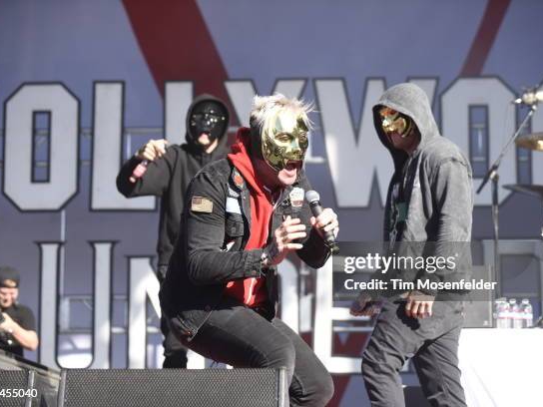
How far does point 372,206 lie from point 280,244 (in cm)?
709

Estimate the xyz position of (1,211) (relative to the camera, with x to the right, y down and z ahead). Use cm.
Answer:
(-203, 6, 1370)

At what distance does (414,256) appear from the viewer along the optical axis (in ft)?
25.9

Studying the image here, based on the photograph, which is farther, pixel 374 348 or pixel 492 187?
pixel 492 187

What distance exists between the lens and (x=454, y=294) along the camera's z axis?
25.9ft

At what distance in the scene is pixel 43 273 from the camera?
13413 millimetres

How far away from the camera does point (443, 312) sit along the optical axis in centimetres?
783

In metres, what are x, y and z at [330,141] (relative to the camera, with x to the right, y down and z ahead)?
(0.44, -0.46, 13.48)

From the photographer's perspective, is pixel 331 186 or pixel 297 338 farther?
pixel 331 186

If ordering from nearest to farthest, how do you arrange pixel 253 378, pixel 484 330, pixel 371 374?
pixel 253 378 < pixel 371 374 < pixel 484 330

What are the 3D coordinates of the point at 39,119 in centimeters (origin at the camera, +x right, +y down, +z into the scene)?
(-177, -64, 1389)

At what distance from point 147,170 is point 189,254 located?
4.07 meters

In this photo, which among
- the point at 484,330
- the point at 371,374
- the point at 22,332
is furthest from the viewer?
the point at 22,332

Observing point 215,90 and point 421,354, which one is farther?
point 215,90

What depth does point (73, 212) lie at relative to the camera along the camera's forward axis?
44.7 feet

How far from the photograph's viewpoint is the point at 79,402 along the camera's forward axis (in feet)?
20.5

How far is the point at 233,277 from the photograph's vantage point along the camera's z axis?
648cm

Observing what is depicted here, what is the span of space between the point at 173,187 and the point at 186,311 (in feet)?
12.9

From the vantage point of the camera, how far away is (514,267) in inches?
487

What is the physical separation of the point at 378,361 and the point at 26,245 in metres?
6.38

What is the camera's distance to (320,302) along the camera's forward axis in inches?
503

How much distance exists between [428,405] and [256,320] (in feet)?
8.55

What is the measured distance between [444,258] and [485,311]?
6.51ft
